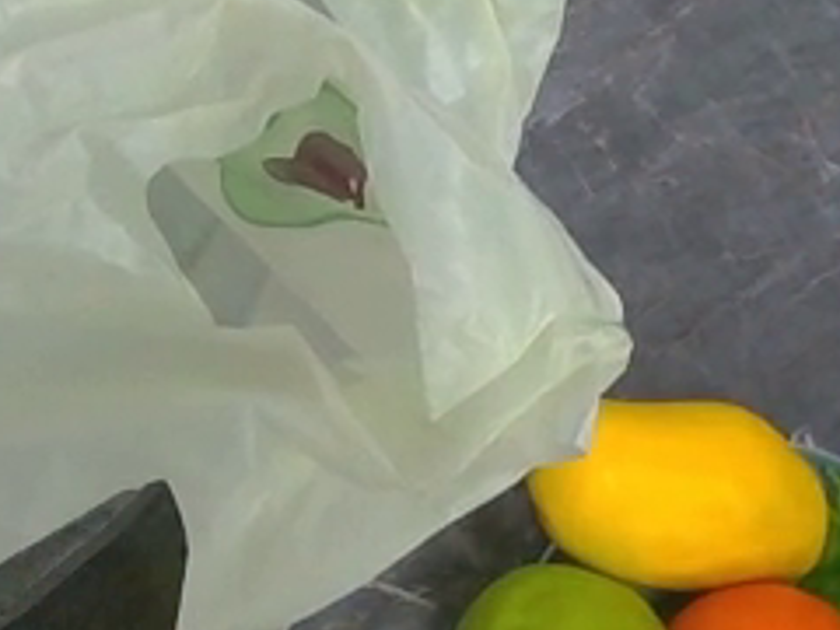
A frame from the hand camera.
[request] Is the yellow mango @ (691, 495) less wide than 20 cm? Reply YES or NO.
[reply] YES
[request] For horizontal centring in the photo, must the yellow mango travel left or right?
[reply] left
